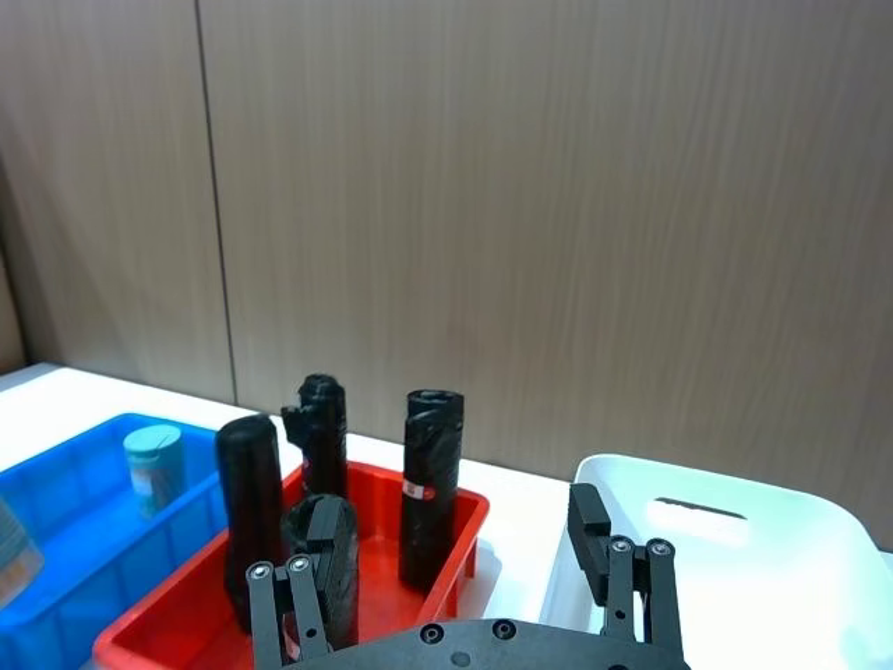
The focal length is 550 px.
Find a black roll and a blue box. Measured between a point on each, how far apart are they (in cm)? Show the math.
Black roll: at (433, 452), depth ≈ 42.0 cm
Blue box: at (109, 554), depth ≈ 38.3 cm
Offset in the image plane ≈ 23.6 cm
Depth offset = 42.0 - 38.3 = 3.7 cm
Total distance = √(offset in the image plane² + depth offset²) = √(23.6² + 3.7²) = 23.9 cm
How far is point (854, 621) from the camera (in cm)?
35.7
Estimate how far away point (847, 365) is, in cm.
48.7
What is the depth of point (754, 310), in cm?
50.0
